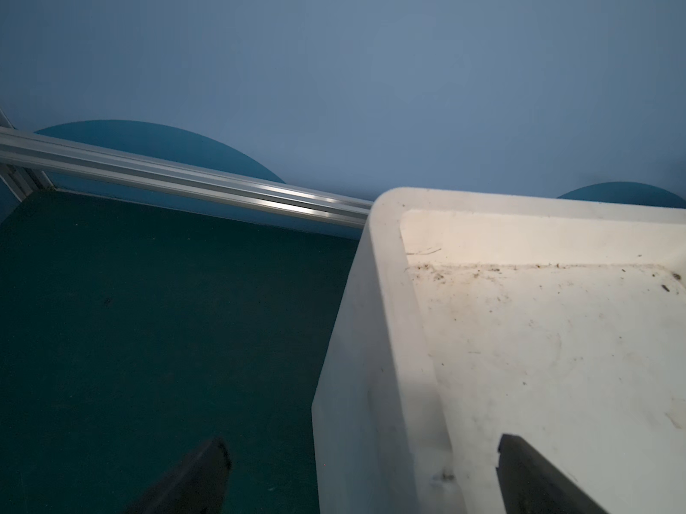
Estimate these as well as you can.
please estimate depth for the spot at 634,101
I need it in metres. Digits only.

0.334

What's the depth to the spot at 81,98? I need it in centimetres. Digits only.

37.8

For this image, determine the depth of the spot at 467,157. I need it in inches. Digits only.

16.1

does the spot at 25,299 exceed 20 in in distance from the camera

No.

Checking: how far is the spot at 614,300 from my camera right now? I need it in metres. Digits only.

0.176

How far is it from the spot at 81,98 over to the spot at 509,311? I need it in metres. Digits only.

0.504

